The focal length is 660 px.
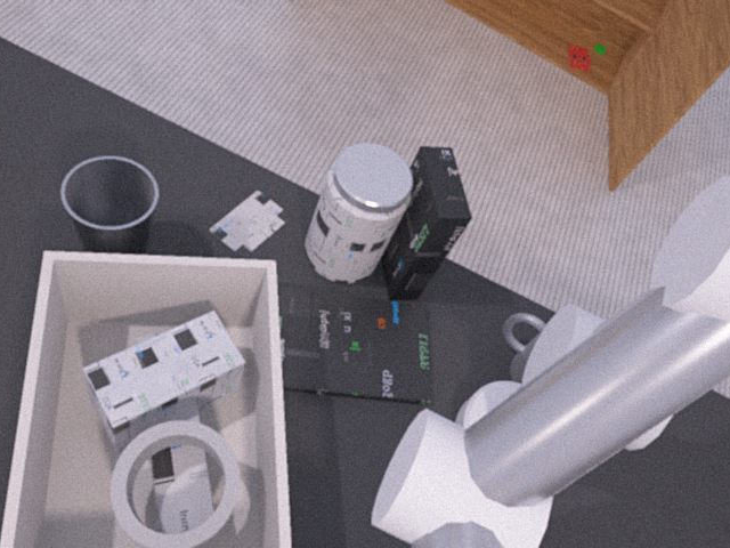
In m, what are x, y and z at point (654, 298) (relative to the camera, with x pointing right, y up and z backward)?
(0.180, -0.015, -0.414)

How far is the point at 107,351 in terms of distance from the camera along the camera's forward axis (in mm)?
661

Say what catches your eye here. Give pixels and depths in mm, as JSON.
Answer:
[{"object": "cup", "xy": [111, 204], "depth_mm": 699}, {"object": "book", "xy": [353, 347], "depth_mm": 724}, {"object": "box", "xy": [163, 377], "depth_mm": 584}]

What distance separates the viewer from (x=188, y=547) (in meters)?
0.511

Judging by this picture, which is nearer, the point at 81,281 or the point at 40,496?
the point at 40,496

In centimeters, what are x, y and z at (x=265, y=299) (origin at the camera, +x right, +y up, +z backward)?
(-9.4, -2.4, -62.7)

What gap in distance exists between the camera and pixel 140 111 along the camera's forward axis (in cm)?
83.0

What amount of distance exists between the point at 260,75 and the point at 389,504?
1.671 metres

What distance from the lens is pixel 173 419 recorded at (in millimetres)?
605

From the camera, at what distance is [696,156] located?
7.421 ft

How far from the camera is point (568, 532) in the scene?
0.693m

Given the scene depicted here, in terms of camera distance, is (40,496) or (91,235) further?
(91,235)

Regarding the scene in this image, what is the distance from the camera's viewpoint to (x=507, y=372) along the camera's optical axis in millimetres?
774

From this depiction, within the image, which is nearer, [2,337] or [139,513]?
[139,513]

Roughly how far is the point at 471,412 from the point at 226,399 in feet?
0.830

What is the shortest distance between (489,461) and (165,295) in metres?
0.358

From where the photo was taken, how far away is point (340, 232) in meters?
0.695

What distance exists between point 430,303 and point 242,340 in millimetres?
231
